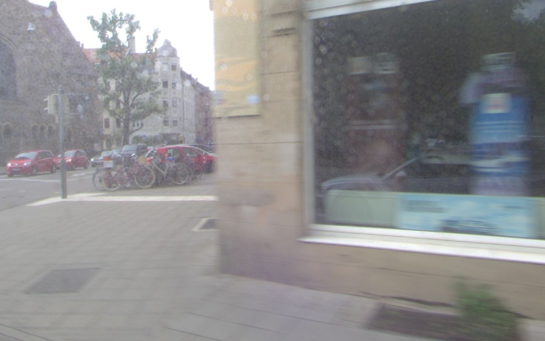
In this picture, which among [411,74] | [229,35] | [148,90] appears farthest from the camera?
[148,90]

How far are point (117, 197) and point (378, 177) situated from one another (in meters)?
9.76

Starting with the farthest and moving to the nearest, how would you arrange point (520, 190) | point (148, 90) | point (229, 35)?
point (148, 90) → point (229, 35) → point (520, 190)

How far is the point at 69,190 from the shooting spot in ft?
55.9

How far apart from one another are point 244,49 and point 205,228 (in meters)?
3.51

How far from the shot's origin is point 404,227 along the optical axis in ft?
14.9

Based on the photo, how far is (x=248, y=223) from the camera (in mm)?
4816

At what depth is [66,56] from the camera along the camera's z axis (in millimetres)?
59570

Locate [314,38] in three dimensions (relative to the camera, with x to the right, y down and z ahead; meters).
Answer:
(0.42, -1.27, 4.83)

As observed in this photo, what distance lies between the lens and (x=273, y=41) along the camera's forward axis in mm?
4606

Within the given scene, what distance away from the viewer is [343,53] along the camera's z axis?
15116mm

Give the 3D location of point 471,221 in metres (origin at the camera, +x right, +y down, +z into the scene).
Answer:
(1.70, 0.41, 4.30)

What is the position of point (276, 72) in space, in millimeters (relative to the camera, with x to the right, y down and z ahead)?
(35, -903, 4590)

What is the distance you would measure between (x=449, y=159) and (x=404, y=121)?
164 inches

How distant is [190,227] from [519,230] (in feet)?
15.8

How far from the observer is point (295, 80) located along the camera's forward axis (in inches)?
178

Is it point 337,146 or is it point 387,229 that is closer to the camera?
point 387,229

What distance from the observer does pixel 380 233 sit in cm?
449

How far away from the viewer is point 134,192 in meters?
14.5

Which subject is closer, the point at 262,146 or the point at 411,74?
the point at 262,146

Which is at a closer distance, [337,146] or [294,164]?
[294,164]

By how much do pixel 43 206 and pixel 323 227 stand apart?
9.85 meters

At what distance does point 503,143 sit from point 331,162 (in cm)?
639
